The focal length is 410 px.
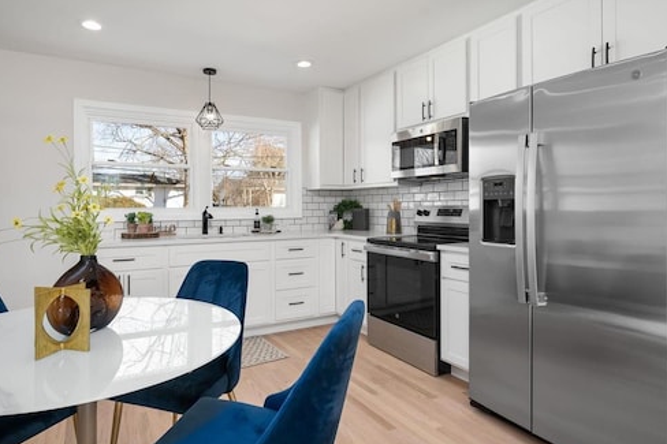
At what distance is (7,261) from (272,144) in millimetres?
2721

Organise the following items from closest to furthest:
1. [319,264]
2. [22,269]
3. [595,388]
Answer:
[595,388] → [22,269] → [319,264]

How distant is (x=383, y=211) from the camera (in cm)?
447

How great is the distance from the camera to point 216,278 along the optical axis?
2112mm

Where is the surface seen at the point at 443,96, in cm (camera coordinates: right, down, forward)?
(86, -100, 334)

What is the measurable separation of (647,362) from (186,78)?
13.2 ft

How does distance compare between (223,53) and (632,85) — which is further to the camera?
(223,53)

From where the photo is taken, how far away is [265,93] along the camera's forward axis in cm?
441

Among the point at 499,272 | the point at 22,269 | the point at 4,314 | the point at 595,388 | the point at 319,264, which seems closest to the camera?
the point at 4,314

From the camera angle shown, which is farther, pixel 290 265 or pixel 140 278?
pixel 290 265

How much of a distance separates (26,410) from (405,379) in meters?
2.53

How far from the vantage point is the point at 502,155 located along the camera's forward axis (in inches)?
91.4

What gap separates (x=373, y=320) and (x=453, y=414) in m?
1.21

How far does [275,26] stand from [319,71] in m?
1.04

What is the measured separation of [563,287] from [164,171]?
344 cm

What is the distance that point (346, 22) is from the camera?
9.50 ft

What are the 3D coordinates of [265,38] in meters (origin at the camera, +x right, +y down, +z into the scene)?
(-0.53, -1.40, 3.10)

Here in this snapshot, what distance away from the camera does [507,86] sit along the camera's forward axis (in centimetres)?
287

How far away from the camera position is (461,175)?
11.0ft

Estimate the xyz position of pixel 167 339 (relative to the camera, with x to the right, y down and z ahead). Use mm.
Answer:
(-553, 390, 1311)

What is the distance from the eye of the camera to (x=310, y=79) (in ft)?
13.7

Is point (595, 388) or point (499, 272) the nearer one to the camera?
point (595, 388)

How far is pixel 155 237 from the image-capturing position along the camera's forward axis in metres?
3.58
